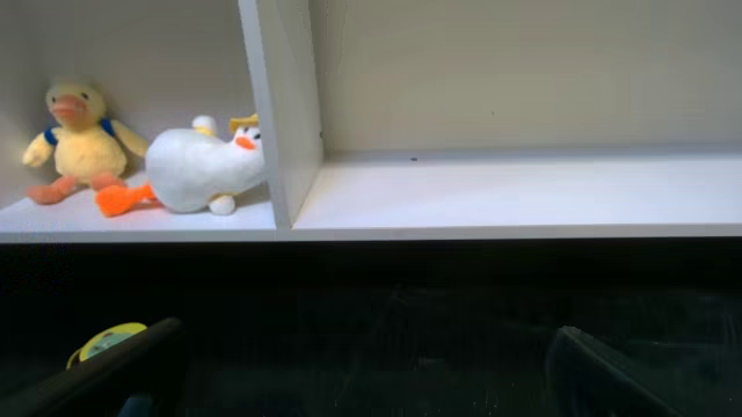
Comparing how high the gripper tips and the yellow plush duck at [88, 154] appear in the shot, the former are lower.
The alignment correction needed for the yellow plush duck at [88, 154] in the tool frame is 30.3 cm to the left and 6.2 cm down.
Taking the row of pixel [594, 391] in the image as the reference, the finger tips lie above it.
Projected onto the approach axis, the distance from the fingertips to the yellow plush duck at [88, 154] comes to 30.2 cm.
